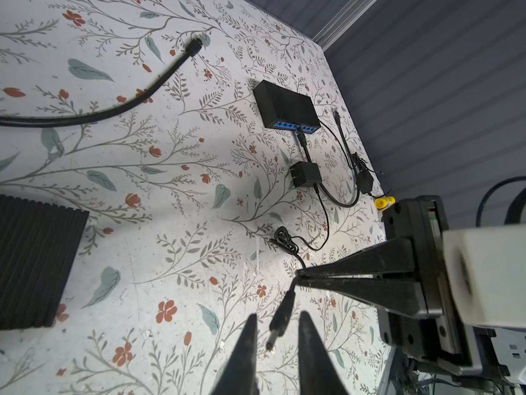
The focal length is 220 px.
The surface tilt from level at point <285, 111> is 2°.
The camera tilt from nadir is 46°.
